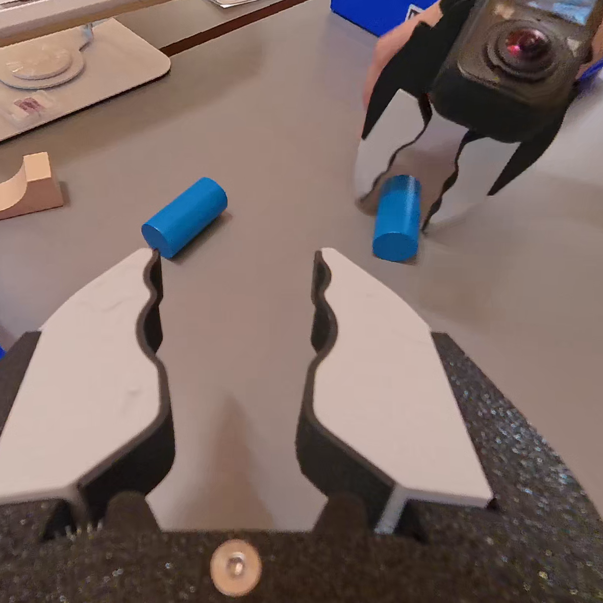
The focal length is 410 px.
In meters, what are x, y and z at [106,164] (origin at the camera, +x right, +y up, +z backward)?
(-0.167, 0.116, -0.318)

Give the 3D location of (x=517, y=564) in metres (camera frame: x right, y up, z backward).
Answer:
(0.026, -0.033, -0.059)

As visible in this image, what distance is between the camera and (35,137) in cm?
32.3

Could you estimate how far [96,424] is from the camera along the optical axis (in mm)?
66

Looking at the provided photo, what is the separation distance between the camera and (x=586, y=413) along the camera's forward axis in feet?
0.897

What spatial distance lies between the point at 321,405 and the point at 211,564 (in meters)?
0.033

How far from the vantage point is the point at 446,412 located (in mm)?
79

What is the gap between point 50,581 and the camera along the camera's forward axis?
0.045 metres

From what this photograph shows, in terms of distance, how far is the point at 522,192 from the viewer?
14.77 inches

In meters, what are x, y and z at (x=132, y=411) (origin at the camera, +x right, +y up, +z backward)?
(-0.031, -0.019, -0.070)

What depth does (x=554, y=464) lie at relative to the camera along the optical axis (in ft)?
0.239

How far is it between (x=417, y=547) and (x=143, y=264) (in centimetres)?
8.9

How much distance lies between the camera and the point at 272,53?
44.6cm

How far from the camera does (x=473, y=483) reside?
0.068 meters
